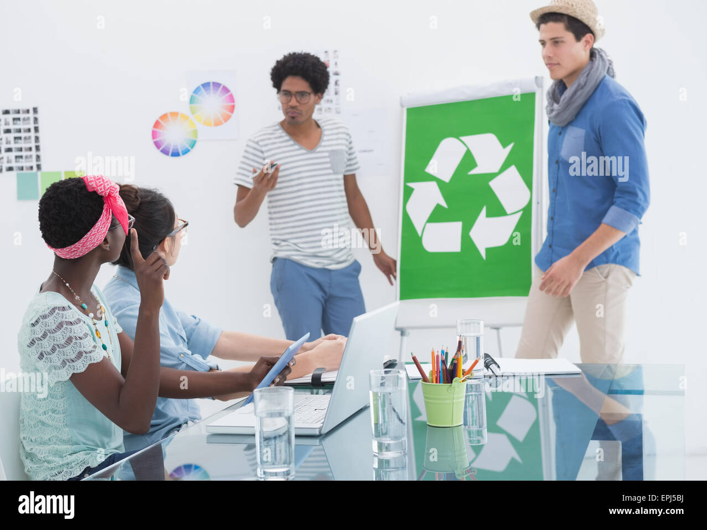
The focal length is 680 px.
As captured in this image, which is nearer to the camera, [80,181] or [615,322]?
[80,181]

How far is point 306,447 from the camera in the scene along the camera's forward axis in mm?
1135

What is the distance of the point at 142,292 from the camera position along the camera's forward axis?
4.54 ft

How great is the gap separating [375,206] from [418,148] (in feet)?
1.17

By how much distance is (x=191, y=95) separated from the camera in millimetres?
3386

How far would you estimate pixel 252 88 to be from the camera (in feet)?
11.0

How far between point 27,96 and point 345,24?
1.69 m

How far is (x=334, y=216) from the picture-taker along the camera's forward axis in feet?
10.2

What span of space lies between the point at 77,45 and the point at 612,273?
110 inches

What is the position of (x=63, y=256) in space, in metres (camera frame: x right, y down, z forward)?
(-0.60, -0.02, 1.40)

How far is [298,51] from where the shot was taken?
331 centimetres

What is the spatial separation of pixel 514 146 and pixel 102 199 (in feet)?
6.85

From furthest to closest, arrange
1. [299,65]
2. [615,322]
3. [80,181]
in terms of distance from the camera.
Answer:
[299,65] > [615,322] > [80,181]

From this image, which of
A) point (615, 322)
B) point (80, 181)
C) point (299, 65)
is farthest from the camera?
point (299, 65)

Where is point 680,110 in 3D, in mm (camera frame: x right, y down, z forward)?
(1486, -703, 3088)

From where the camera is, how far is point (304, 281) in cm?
301

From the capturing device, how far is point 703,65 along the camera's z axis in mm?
3078

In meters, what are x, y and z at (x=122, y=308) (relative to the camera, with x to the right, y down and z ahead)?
(-0.56, 0.11, 1.66)

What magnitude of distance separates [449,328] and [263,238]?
1.02 m

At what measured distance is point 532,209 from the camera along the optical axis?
3.01 m

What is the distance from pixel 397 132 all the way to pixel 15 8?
209 centimetres

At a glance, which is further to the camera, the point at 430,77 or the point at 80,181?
the point at 430,77

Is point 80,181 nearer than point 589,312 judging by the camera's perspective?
Yes
